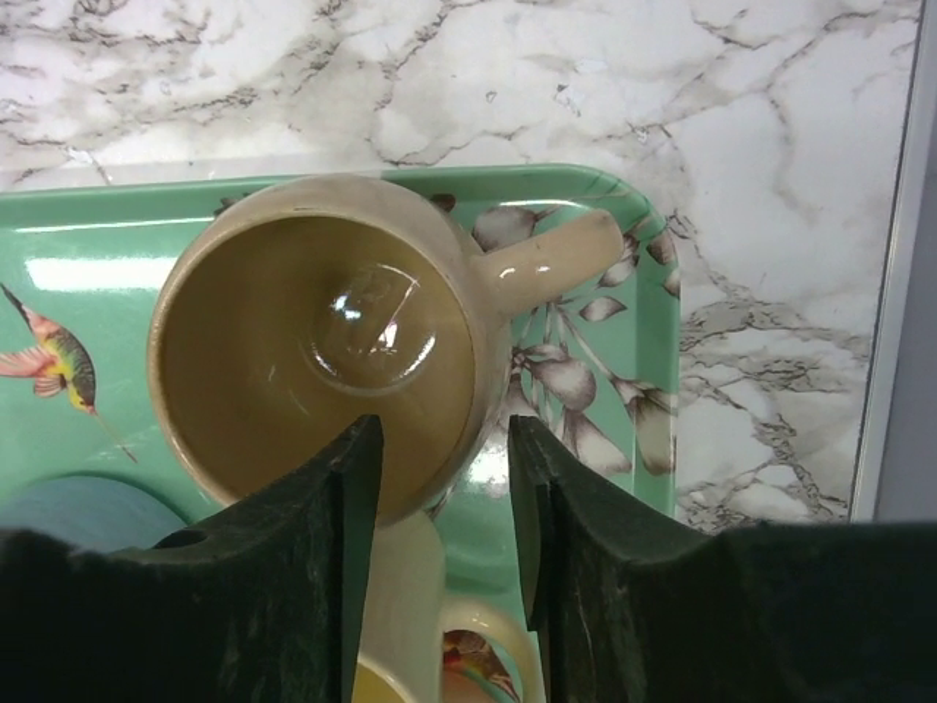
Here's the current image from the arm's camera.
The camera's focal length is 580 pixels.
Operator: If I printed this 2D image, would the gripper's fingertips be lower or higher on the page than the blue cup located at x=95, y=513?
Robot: In the 2D image, the gripper's fingertips appear higher than the blue cup located at x=95, y=513.
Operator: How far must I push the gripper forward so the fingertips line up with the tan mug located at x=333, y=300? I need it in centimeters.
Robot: 6.9 cm or so.
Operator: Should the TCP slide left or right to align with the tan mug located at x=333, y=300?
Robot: For the tan mug located at x=333, y=300, it's left.
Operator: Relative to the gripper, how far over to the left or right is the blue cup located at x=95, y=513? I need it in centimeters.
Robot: I'd say 13.7 cm to the left.
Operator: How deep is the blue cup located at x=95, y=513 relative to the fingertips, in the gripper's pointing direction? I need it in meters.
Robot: The blue cup located at x=95, y=513 is 0.013 m ahead.
